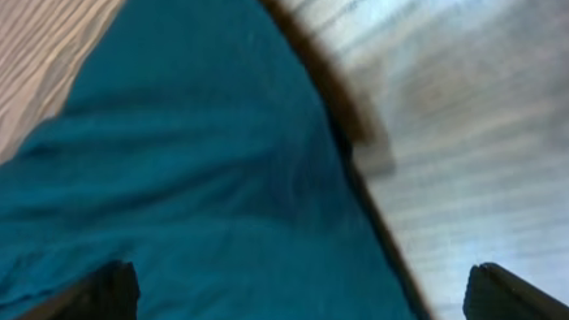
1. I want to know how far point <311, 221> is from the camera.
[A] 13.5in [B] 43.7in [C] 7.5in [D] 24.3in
C
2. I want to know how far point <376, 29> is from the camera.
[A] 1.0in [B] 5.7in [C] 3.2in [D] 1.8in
B
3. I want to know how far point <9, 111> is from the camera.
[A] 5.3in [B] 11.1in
B
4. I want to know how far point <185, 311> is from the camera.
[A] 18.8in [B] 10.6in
B
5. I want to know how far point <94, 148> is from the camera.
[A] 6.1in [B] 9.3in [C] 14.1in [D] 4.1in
B
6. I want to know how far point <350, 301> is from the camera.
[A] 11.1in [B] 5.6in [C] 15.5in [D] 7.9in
D
